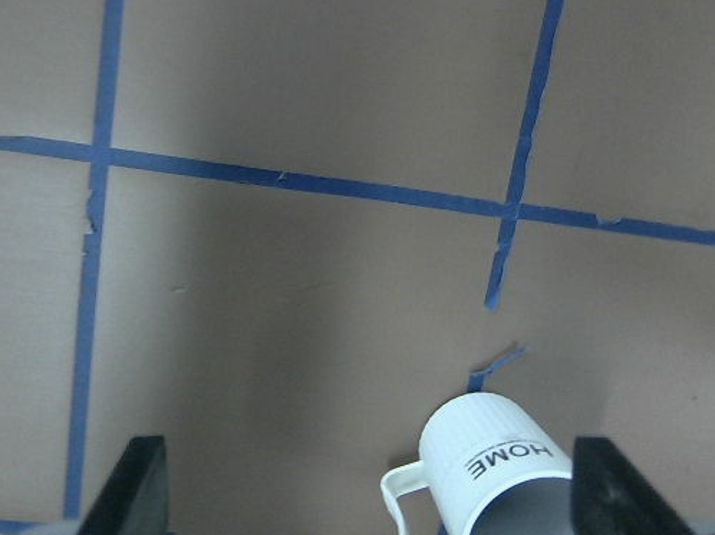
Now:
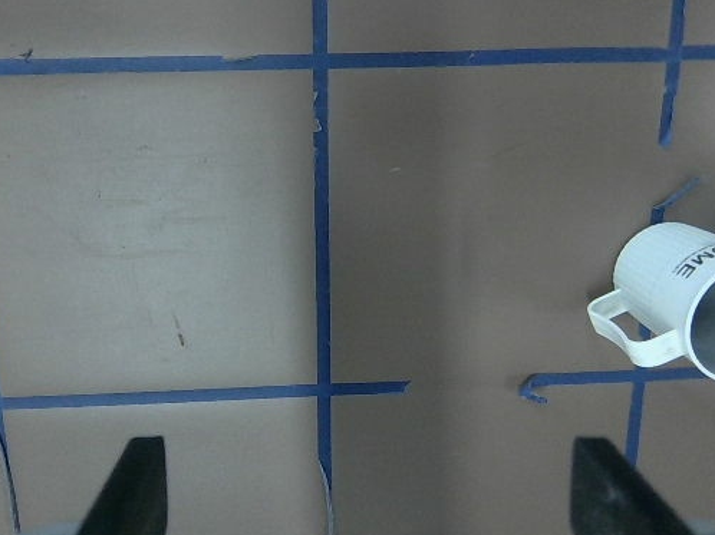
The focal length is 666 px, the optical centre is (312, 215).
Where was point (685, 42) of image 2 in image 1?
[524, 200]
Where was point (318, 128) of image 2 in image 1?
[89, 230]
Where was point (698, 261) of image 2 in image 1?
[491, 461]
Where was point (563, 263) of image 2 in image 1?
[363, 421]
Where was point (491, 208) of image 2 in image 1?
[286, 350]
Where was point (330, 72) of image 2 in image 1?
[111, 169]
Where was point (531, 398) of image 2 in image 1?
out of view
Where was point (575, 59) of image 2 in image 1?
[399, 198]
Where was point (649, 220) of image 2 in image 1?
[466, 386]
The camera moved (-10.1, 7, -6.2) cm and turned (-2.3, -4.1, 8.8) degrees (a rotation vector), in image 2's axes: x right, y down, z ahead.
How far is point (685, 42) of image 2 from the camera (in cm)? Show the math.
Match in image 1: (524, 200)
Lens distortion: small
Corrected for the turn = (524, 200) rotated by (2.3, 4.1, -8.8) degrees = (571, 136)
Disparity in x = 571 - 685 = -114 px
Pixels from centre = 571 - 312 = 259 px
Depth = (focal length × move right - pixels from centre × move ahead) / disparity = (666 × (-10.1) - 259 × (-6.2)) / (-114) = (-6726.6 - (-1605.8)) / (-114) = -5120.8 / (-114) = 44.9 cm
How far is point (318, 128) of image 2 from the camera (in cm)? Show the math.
Match in image 1: (89, 230)
Lens distortion: small
Corrected for the turn = (89, 230) rotated by (2.3, 4.1, -8.8) degrees = (144, 233)
Disparity in x = 144 - 318 = -174 px
Pixels from centre = 144 - 312 = -168 px
Depth = (focal length × move right - pixels from centre × move ahead) / disparity = (666 × (-10.1) - (-168) × (-6.2)) / (-174) = (-6726.6 - 1041.6) / (-174) = -7768.2 / (-174) = 44.6 cm
